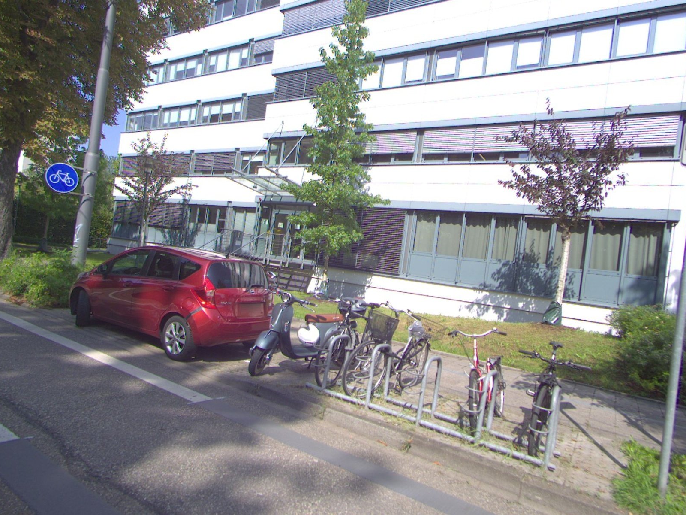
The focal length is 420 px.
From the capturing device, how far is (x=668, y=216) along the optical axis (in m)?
11.9

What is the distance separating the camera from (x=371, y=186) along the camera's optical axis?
687 inches

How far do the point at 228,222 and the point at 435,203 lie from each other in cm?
1349

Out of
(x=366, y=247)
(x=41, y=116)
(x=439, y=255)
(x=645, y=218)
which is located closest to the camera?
(x=41, y=116)

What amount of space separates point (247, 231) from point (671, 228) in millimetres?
19017

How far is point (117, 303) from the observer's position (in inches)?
262

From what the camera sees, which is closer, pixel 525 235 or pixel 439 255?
pixel 525 235

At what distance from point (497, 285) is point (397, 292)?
3.82 m

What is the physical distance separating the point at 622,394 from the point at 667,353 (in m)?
1.00

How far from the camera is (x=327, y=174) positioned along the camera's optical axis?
47.5 ft

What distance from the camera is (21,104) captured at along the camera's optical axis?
35.9 feet

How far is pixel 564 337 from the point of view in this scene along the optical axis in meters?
9.68

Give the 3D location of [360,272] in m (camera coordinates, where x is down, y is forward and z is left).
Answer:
(0.61, 17.45, -0.75)

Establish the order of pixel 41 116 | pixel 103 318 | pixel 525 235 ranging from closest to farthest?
pixel 103 318
pixel 41 116
pixel 525 235

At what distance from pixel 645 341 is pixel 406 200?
1013 centimetres

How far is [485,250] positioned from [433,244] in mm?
1962

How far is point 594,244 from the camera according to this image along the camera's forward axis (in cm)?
1321

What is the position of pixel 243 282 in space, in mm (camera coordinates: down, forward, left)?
(360, 6361, 1490)

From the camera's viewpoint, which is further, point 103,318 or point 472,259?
point 472,259

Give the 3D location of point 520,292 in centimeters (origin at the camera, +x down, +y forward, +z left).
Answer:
(114, 1411, -601)

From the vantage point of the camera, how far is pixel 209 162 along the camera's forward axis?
25.9m

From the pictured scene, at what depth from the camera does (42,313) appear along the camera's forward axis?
317 inches

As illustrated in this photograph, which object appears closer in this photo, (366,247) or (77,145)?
(366,247)
